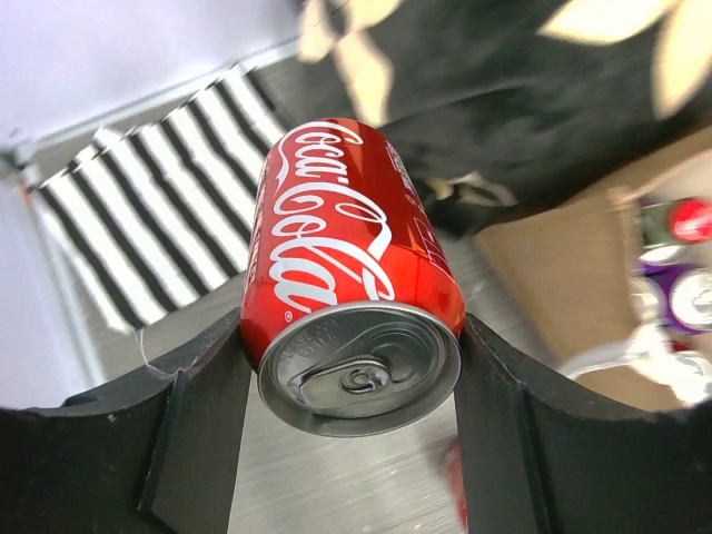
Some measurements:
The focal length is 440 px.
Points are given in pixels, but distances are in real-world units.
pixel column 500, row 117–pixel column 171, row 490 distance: 12 inches
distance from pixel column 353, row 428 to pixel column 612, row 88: 11 inches
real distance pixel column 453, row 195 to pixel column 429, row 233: 13 inches
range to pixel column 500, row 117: 12 inches
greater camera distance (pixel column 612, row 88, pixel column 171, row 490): pixel column 612, row 88
